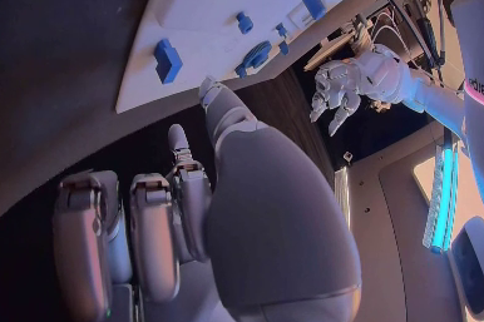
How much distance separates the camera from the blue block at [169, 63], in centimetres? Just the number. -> 12.3
